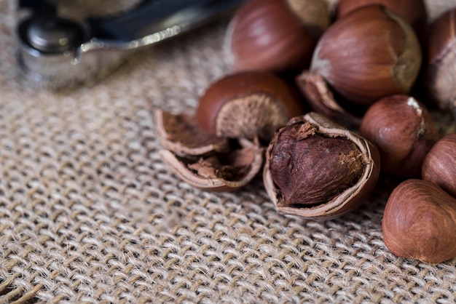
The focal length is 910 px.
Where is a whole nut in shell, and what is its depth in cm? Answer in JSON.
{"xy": [318, 169], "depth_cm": 15.8}
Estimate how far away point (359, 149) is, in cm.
15.9
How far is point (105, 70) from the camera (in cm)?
20.4
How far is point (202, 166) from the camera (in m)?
0.169
